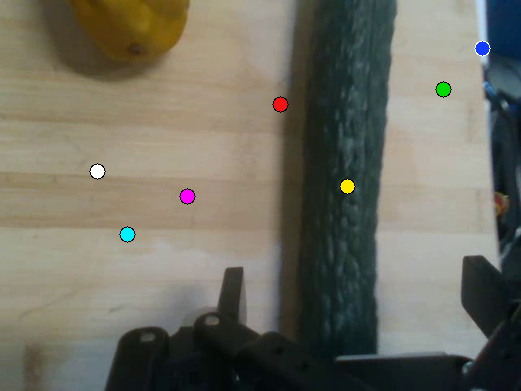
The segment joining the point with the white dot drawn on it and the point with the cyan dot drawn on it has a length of 3.2 centimeters.
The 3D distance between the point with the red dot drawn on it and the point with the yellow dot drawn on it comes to 6.0 centimeters.
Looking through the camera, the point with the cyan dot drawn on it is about 22.2 centimeters away.
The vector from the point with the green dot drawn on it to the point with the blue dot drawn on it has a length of 3.5 centimeters.
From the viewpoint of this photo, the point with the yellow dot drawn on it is 21.1 centimeters away.
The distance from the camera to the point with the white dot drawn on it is 22.3 centimeters.
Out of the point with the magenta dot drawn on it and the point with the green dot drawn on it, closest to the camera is the point with the magenta dot drawn on it.
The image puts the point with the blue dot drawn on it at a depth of 27.3 centimeters.
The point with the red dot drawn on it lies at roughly 24.5 centimeters from the camera.
